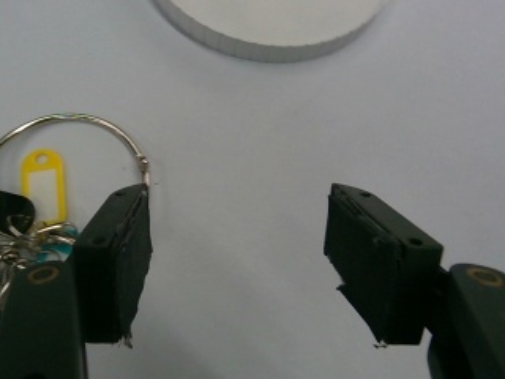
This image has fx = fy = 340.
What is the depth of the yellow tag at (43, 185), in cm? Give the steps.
Actual span ~ 2.2 cm
Opposite edges: (23, 187), (64, 184)
Apparent span = sqrt((64 - 23)**2 + (187 - 184)**2) = 41 px
Depth = focal length * actual span / apparent span = 340 * 2.2 / 41 = 18.2 cm
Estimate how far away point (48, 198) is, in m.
0.182
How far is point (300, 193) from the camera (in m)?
0.194
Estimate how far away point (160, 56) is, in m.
0.209
